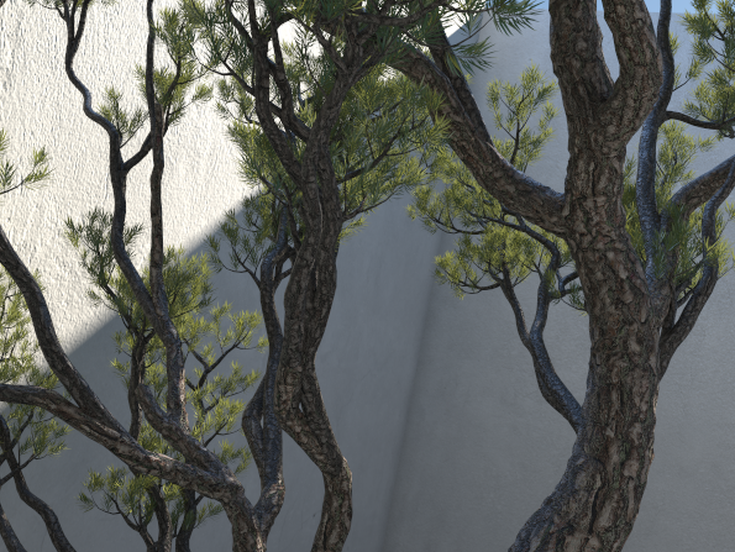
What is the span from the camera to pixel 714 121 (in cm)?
234

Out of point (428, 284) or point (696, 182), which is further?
point (428, 284)

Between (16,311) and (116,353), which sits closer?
(16,311)

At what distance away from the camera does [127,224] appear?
129 inches

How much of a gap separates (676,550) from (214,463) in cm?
301

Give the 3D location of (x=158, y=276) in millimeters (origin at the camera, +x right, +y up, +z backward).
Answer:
(-415, -1, -2205)

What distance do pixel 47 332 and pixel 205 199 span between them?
179cm

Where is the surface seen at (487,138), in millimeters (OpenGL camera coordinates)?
(209, 237, -1908)

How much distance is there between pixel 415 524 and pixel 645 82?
371 cm

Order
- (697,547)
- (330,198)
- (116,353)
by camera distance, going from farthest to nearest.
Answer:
(697,547)
(116,353)
(330,198)

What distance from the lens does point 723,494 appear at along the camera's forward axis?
4405 millimetres

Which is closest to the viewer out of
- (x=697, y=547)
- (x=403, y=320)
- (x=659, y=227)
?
(x=659, y=227)

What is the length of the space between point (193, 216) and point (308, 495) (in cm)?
142

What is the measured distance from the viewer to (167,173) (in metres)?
3.41

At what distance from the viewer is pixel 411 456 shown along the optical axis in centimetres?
508

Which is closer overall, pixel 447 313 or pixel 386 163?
pixel 386 163

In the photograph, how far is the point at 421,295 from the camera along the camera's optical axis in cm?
508

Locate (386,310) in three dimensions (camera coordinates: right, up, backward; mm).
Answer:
(82, -153, -4790)

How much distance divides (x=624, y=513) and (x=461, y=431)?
328 cm

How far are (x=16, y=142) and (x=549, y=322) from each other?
2683mm

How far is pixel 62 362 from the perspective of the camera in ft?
6.03

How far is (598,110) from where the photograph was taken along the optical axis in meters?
1.72

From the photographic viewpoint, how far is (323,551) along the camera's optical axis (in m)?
1.84
